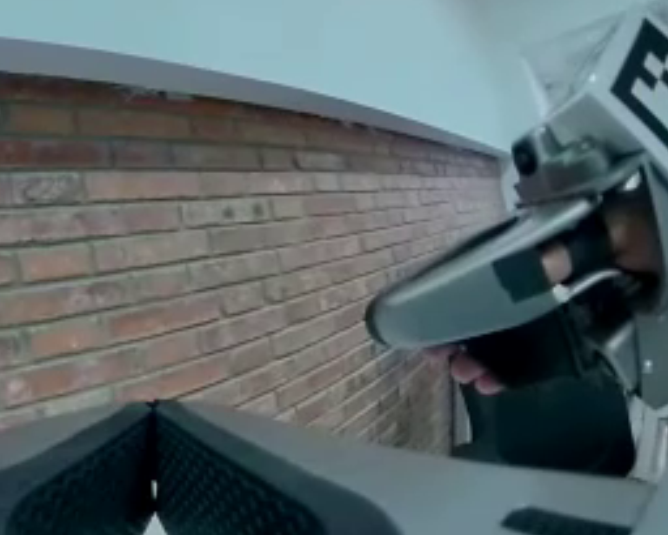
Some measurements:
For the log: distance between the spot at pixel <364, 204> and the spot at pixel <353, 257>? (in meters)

0.18

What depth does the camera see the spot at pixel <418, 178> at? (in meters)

1.64

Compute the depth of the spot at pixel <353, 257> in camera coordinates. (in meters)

1.15

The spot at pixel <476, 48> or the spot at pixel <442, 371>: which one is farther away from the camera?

spot at pixel <476, 48>

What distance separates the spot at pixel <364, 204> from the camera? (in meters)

1.24

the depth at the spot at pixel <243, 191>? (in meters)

0.81

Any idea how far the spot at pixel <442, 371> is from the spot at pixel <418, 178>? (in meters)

0.76

